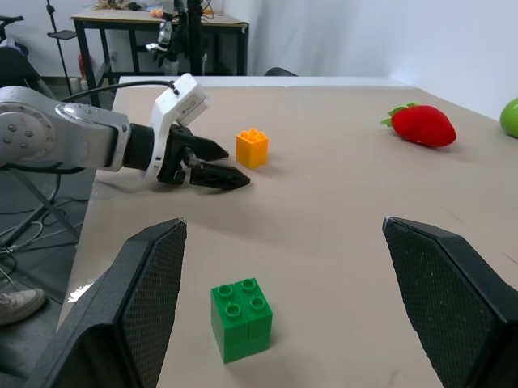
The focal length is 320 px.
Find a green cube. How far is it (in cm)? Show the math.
Position in the image: (241, 317)
Edge pixels: (231, 284), (252, 355)
Size in pixels = sqrt((252 - 231)^2 + (355 - 284)^2) = 74 px
Actual size ≈ 4.6 cm
Depth = focal length * actual size / size in pixels = 320 * 4.6 / 74 = 19.9 cm
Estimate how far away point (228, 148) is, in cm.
45.3
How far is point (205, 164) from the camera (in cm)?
34.2
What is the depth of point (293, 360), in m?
0.198
